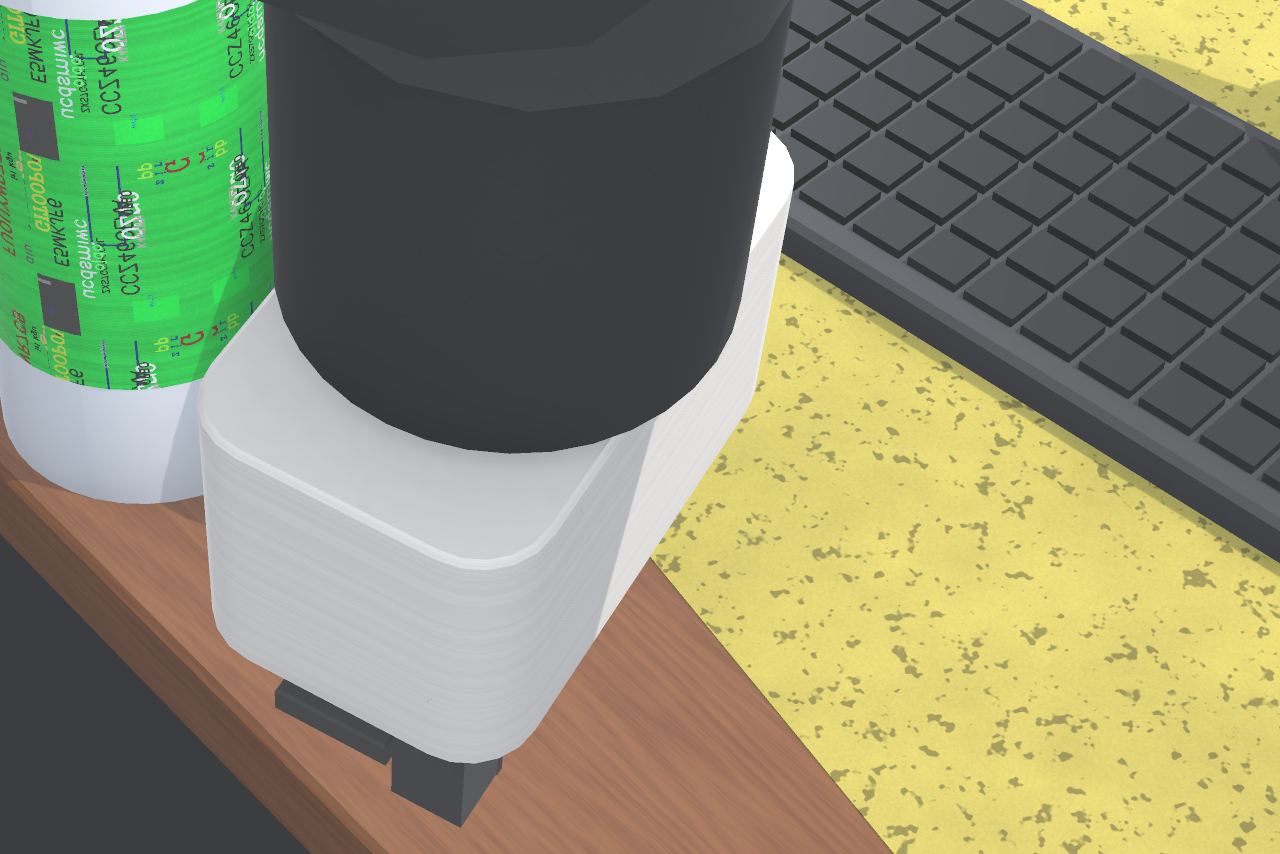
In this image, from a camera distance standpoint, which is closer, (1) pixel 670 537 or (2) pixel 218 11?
(2) pixel 218 11

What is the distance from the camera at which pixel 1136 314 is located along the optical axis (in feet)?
2.45

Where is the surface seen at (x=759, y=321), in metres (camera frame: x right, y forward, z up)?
(0.020, 0.467, 0.017)

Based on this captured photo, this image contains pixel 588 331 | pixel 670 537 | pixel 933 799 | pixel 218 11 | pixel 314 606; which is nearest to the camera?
pixel 588 331

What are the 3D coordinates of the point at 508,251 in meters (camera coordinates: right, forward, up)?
(-0.017, 0.371, 0.023)

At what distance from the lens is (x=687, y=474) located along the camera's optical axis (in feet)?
1.54

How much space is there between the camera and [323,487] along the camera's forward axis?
1.328 ft

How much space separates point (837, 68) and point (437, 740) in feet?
1.36

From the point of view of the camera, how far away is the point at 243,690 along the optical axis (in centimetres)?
66.5

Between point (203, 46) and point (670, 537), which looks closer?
point (203, 46)

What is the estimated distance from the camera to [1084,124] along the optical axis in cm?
80.3

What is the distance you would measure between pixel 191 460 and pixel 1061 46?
0.29m

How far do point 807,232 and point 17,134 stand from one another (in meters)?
0.23

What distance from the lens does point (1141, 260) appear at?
763 millimetres

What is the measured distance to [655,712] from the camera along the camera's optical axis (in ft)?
2.19

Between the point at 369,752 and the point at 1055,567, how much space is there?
29.5 cm

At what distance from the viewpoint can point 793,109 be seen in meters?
0.80

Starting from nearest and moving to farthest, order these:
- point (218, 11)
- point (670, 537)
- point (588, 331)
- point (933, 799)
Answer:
point (588, 331) < point (218, 11) < point (933, 799) < point (670, 537)

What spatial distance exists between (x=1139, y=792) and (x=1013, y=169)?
20.7 cm

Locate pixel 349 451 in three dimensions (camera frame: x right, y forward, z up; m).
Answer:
(-0.042, 0.409, -0.004)

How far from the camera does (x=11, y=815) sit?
3.661ft

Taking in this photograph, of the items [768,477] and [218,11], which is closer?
[218,11]
